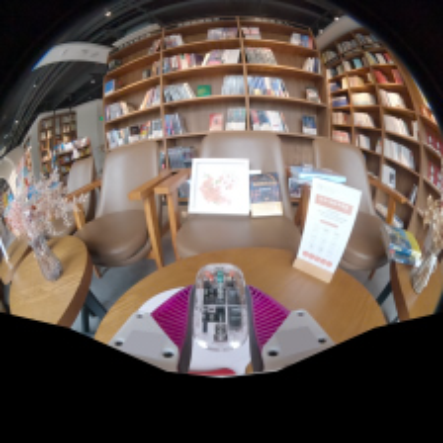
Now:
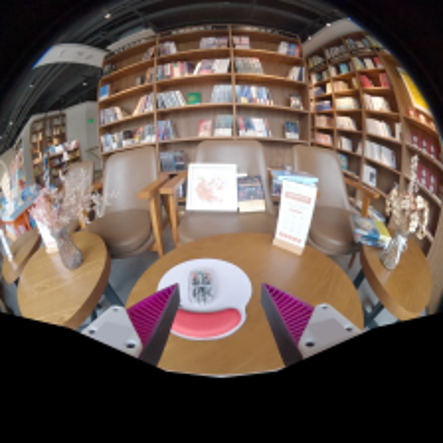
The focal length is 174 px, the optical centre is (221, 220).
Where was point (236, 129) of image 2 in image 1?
[249, 123]
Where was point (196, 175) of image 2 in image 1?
[201, 171]
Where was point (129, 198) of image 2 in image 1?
[128, 198]
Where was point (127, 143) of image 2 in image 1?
[134, 139]
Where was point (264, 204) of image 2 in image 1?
[280, 207]
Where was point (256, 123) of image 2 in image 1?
[271, 117]
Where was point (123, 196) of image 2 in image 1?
[121, 196]
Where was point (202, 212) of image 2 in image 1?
[208, 216]
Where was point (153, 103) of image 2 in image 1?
[159, 97]
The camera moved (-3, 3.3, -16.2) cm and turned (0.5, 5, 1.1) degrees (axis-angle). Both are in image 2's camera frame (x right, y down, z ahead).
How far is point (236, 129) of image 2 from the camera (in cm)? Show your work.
Same point in image 1: (249, 123)
Lens distortion: too large to triangulate
Estimated depth ~ 173.9 cm
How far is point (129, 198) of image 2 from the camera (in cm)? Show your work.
Same point in image 1: (128, 198)
Lens distortion: too large to triangulate
Estimated depth ~ 107.3 cm
